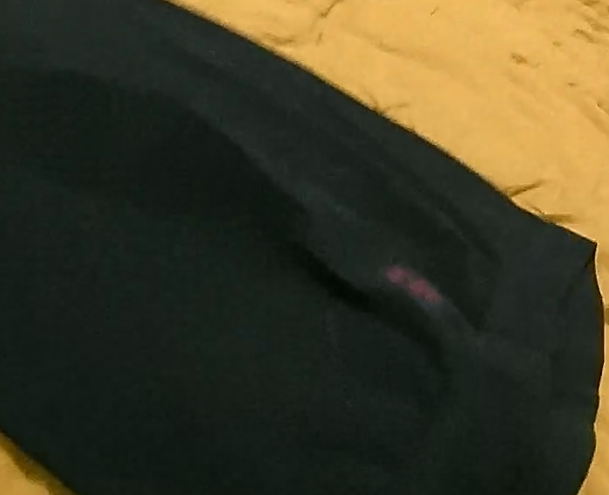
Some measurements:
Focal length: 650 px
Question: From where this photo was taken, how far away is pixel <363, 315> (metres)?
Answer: ~0.258 metres.

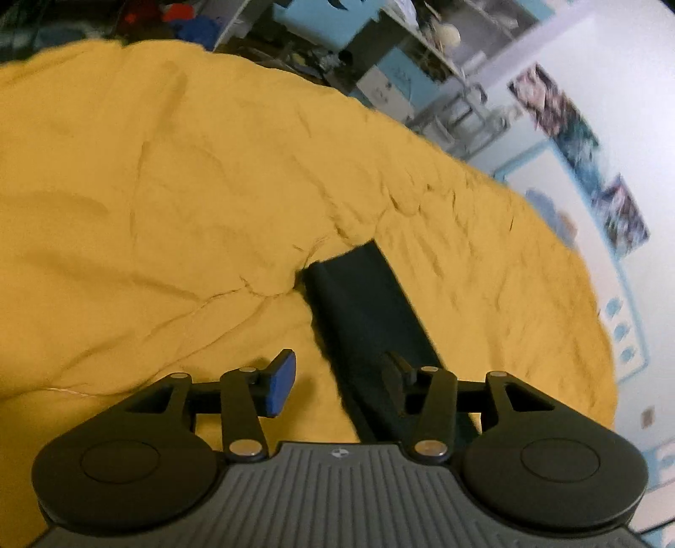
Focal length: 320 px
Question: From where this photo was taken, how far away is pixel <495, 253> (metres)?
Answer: ~0.648 metres.

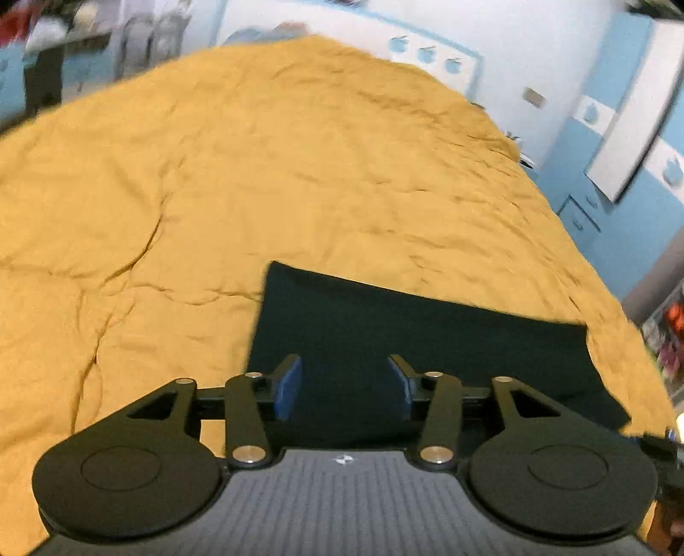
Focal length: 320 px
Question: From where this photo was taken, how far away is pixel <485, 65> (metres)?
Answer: ~1.457 metres.

